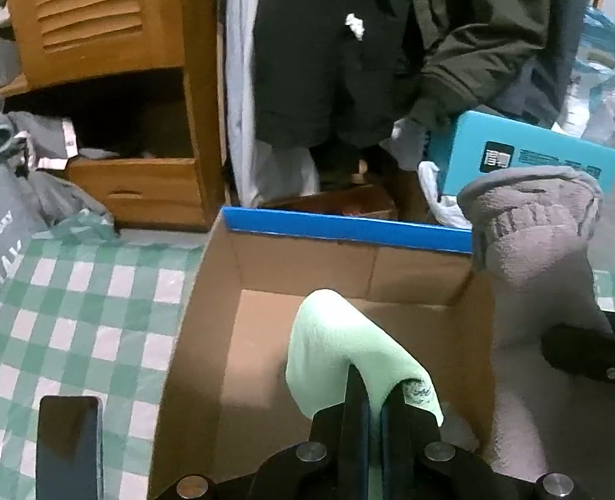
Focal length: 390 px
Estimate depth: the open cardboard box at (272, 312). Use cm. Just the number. 36.5
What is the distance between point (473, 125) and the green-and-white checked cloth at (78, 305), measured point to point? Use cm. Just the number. 56.0
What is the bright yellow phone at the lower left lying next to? The phone at the lower left is black, not bright yellow, and it lies next to a cardboard box.
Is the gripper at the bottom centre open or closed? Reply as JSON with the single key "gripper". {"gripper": "closed"}
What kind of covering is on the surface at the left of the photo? The surface is covered with a green-and-white checked cloth.
